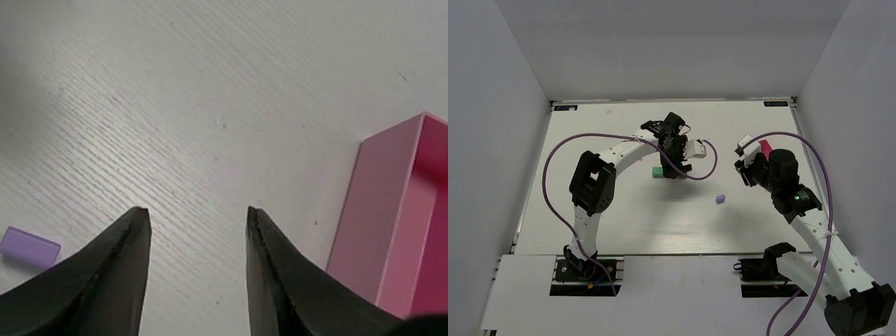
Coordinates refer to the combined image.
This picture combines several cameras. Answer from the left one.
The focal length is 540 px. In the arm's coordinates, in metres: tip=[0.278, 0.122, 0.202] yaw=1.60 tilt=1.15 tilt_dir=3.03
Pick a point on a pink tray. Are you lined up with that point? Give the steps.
Pink tray: at (425, 215)
Where the gripper would land if it went straight down: (118, 261)
Gap right in the image ~ 0.221 m
Gap up in the image ~ 0.038 m
Image right, in the arm's axes = (cos(yaw), sin(yaw)) = (cos(1.60), sin(1.60)) = (-0.029, 1.000)
Image up, in the arm's axes = (-sin(yaw), cos(yaw)) = (-1.000, -0.029)
Move = gap right * image right + gap up * image up = 0.221 * (-0.029, 1.000) + 0.038 * (-1.000, -0.029) = (-0.044, 0.220) m
Target = tip + move = (0.278, 0.122) + (-0.044, 0.220) = (0.234, 0.342) m
Length of the move = sqrt((-0.044)**2 + 0.220**2) = 0.224 m
Lined up (within 0.02 m)? 0.224 >= 0.02, so no
